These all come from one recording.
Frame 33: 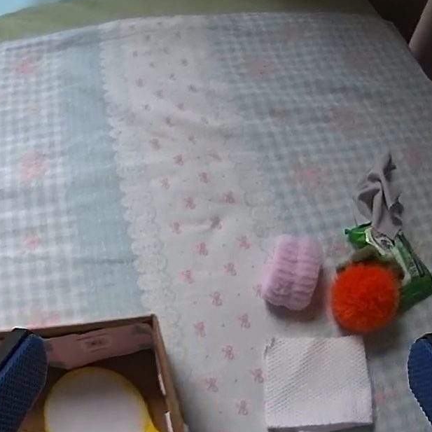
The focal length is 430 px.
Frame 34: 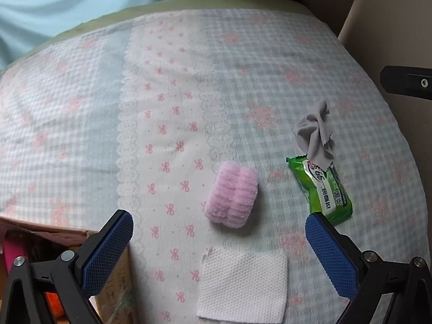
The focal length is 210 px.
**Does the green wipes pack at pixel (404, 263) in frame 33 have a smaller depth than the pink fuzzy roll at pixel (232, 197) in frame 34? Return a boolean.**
false

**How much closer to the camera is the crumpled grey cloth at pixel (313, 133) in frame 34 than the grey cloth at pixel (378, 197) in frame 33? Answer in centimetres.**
23.0 cm

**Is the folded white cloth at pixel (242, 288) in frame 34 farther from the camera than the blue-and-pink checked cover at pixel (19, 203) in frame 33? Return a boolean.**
false

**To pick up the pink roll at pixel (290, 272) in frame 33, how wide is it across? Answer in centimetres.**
5.5 cm

